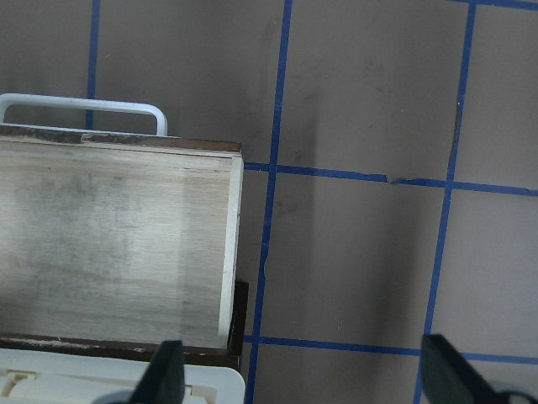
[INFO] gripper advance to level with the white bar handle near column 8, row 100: 22.6 cm
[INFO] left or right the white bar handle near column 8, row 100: Left
